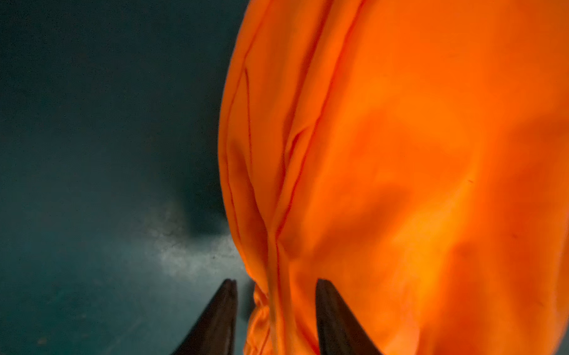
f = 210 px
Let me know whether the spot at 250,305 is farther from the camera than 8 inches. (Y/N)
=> N
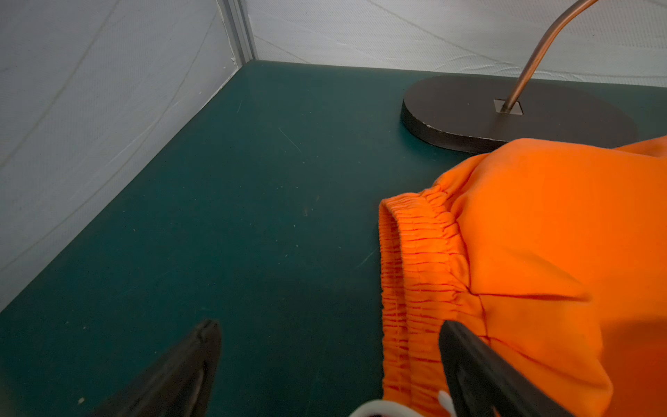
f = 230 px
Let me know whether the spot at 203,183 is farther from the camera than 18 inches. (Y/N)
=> N
